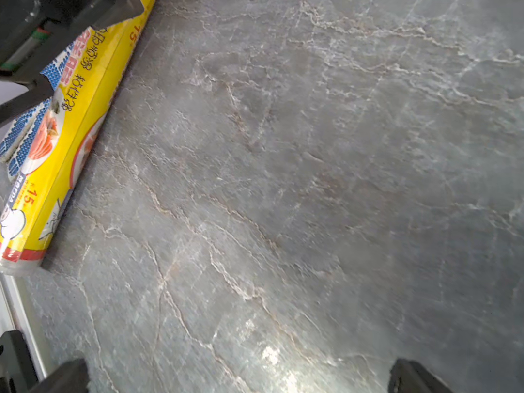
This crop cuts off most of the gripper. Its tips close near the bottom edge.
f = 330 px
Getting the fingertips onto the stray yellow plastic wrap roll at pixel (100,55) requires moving 9.9 cm left, 7.0 cm up and 19.0 cm forward.
